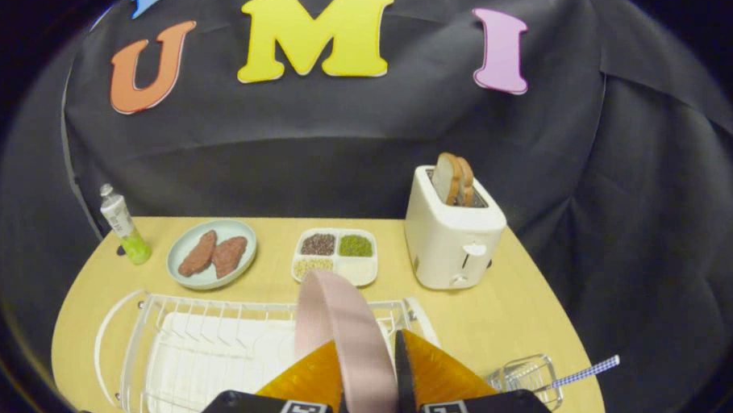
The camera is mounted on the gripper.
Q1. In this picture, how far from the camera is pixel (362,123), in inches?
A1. Depth: 22.7 inches.

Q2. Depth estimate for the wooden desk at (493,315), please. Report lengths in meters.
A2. I'd estimate 0.373 meters.

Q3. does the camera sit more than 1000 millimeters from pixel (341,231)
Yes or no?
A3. No.

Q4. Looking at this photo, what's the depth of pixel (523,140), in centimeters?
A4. Roughly 60.4 centimeters.

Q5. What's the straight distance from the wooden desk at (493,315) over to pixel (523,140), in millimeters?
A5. About 536 millimeters, straight-line.

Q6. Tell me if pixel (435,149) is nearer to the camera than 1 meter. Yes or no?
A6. Yes.

